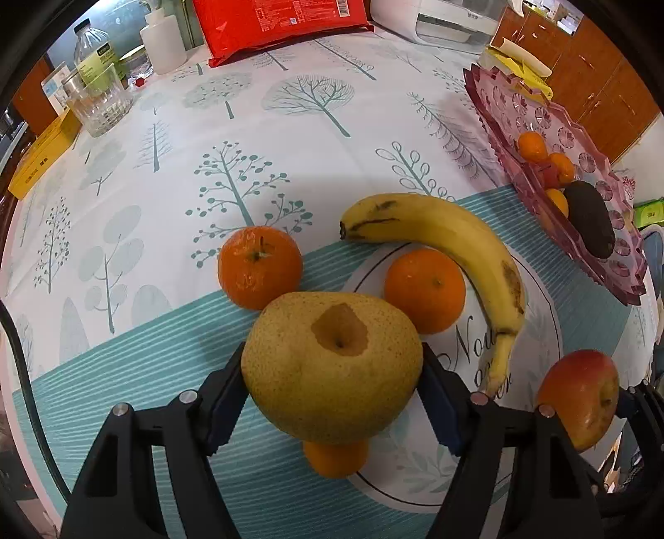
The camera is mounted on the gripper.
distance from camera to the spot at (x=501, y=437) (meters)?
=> Around 0.052 m
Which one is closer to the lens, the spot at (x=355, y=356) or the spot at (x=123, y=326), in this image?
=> The spot at (x=355, y=356)
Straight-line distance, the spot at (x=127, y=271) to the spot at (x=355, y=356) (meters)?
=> Around 0.173 m
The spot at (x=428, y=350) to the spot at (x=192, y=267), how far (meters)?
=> Around 0.145 m
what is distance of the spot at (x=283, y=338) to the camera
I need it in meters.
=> Around 0.083 m
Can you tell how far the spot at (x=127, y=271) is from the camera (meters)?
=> Around 0.144 m
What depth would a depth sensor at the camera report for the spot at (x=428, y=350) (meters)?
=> Around 0.105 m
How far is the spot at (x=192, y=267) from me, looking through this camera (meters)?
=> Around 0.148 m
